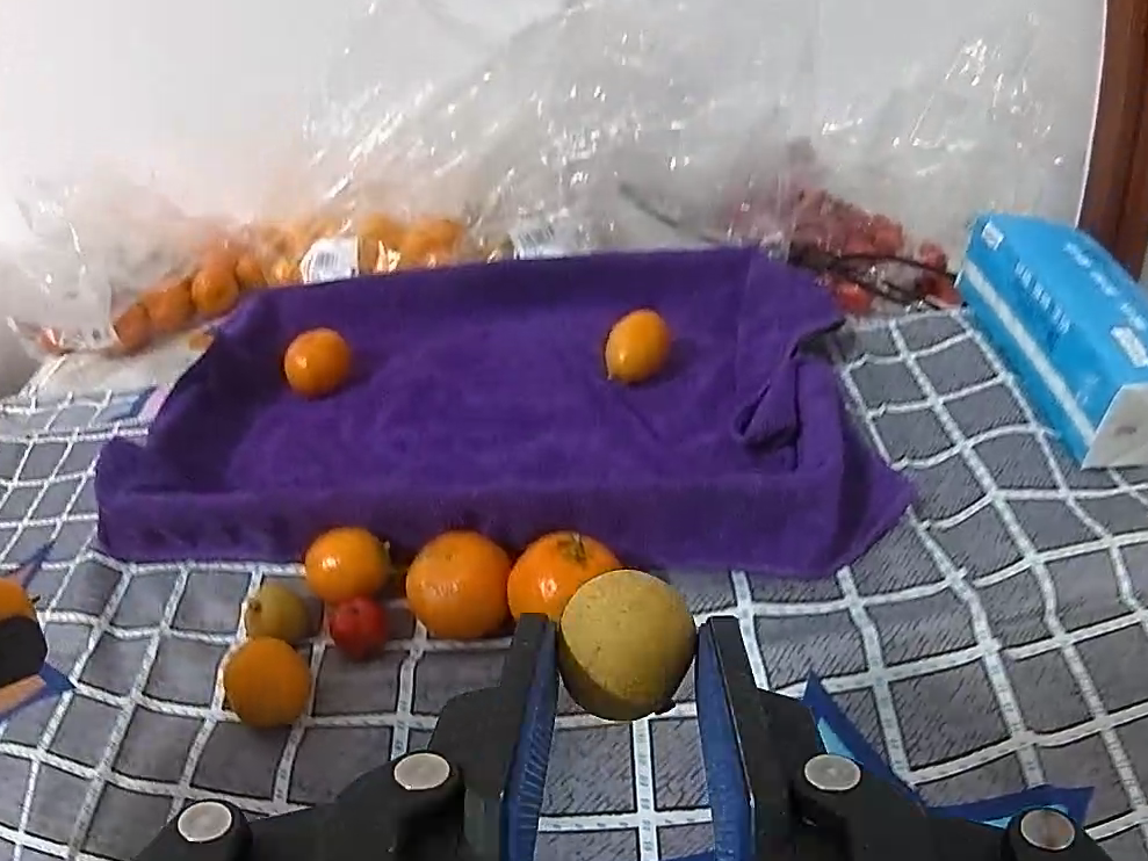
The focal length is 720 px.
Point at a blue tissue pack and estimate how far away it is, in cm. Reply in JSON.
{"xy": [1106, 370], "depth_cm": 27.1}
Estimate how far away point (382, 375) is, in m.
0.40
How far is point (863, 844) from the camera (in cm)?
6.2
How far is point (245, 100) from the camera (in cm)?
48.4
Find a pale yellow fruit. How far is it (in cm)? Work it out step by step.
Location: (628, 631)
Edges: (590, 712), (655, 577)
Span in the image = √((655 − 590)² + (712 − 577)²) = 150 px
Actual span ≈ 2.5 cm
Distance from the camera = focal length × actual span ÷ span in the image = 720 × 2.5 ÷ 150 = 12.0 cm
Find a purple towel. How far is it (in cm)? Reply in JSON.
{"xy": [481, 412], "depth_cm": 36.6}
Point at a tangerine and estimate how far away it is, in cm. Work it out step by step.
Location: (461, 569)
Edges: (458, 532), (458, 638)
Span in the image = 638 − 532 = 106 px
Actual span ≈ 4.0 cm
Distance from the camera = focal length × actual span ÷ span in the image = 720 × 4.0 ÷ 106 = 27.2 cm
